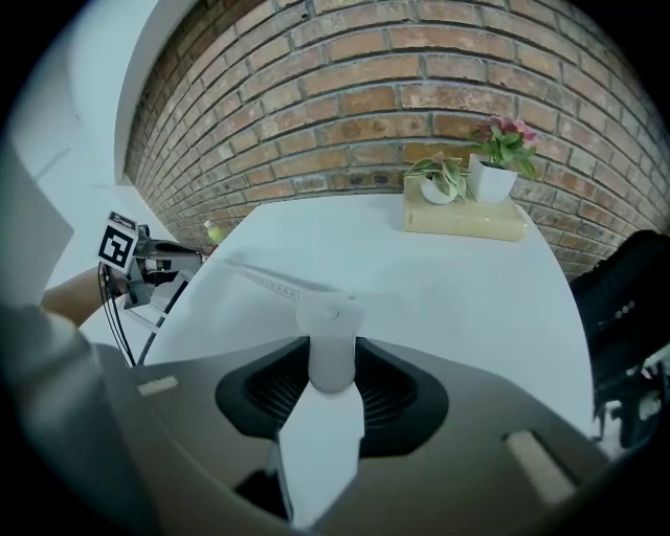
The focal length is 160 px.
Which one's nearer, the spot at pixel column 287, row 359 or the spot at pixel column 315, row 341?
Looks like the spot at pixel column 287, row 359.

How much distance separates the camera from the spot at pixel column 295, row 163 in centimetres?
Roughly 38.0 cm.

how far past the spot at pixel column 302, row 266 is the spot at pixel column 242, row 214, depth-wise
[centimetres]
Depth difference is 33.7 cm.

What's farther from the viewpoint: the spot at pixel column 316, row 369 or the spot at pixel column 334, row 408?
The spot at pixel column 334, row 408, I'd say.

